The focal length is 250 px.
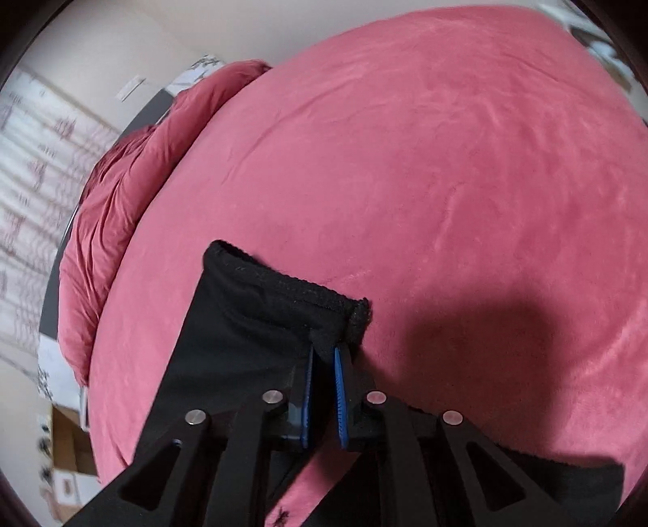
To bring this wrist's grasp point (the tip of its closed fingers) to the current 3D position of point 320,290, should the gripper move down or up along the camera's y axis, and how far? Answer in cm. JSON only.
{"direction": "up", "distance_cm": 3.2}

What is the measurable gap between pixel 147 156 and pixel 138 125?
0.90 meters

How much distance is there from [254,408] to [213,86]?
45.36 inches

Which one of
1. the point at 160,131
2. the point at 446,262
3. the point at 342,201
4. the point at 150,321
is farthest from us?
the point at 160,131

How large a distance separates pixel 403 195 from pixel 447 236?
0.136 ft

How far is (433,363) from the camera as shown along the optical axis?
3.83 inches

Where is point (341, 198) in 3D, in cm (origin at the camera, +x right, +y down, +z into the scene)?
(1.4, -5.8, 16.8)

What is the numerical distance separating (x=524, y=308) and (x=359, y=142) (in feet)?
0.57

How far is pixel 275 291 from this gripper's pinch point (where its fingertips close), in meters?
0.04

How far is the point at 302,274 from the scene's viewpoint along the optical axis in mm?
159

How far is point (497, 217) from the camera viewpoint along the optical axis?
10.3 centimetres

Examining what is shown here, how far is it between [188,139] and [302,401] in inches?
39.41

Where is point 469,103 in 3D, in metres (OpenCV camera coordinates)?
(0.122, -0.146, 0.138)

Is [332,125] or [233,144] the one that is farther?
[233,144]

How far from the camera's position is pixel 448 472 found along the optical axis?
0.145 feet

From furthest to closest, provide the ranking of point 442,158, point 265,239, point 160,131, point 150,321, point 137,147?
1. point 137,147
2. point 160,131
3. point 150,321
4. point 265,239
5. point 442,158

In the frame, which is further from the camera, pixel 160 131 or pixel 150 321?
pixel 160 131

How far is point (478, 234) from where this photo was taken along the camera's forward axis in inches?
4.20

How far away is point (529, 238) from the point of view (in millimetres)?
89

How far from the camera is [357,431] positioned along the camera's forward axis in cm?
6.1

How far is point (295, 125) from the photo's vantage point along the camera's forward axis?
10.56 inches

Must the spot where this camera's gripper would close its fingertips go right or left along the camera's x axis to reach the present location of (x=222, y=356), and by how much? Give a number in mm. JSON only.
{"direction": "left", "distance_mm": 63}

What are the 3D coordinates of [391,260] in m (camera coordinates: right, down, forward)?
(0.037, -0.011, 0.129)

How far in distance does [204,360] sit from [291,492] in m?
0.10

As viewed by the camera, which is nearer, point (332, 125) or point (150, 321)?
point (332, 125)

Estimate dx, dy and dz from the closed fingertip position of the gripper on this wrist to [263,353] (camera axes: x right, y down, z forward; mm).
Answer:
(-33, 4, 2)

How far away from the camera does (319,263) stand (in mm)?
155
